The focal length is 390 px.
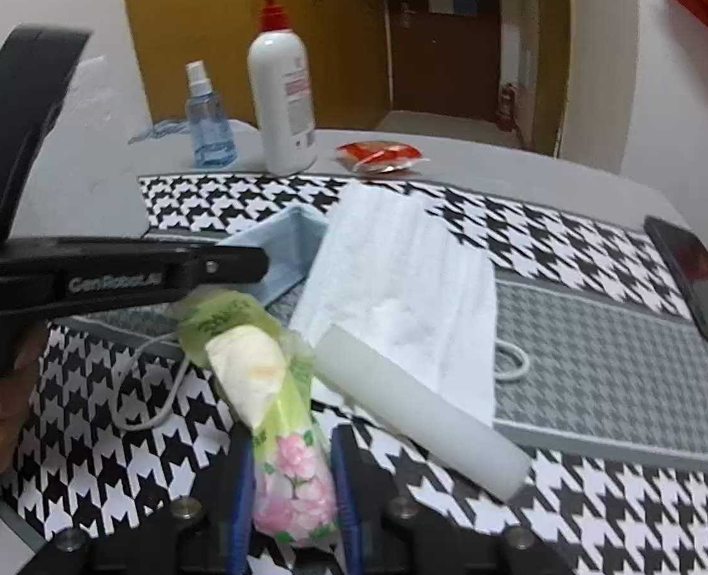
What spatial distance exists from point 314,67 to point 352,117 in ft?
2.444

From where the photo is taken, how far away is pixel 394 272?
7.71 inches

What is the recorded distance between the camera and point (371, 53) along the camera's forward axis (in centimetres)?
274.3

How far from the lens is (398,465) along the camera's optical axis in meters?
0.146

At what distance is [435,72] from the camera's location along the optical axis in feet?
10.753

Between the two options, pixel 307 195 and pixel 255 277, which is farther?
pixel 307 195

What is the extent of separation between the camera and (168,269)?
0.405 feet

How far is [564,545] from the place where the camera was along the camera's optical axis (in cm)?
11.3

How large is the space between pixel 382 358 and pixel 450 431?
0.145 ft

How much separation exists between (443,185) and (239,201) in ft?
0.618

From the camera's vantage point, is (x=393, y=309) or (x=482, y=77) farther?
(x=482, y=77)

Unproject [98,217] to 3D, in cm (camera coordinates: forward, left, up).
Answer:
(24.7, 19.0, 5.9)

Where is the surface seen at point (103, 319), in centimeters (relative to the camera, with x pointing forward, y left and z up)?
(21.7, 16.3, -1.7)

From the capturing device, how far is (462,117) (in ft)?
11.404

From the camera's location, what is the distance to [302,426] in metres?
0.106

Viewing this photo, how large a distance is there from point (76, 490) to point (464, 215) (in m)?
0.319

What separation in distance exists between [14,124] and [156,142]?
57.0 cm

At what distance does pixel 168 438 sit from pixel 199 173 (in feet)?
1.104

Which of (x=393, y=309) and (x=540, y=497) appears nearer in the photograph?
(x=540, y=497)

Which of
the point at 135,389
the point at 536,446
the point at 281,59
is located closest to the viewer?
the point at 536,446

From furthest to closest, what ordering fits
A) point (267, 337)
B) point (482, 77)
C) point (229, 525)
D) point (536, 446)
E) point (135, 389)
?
point (482, 77) → point (135, 389) → point (536, 446) → point (267, 337) → point (229, 525)

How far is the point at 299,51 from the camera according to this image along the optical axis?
32.3 cm

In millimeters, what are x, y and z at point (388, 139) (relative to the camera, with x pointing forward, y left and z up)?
(466, -48, 186)
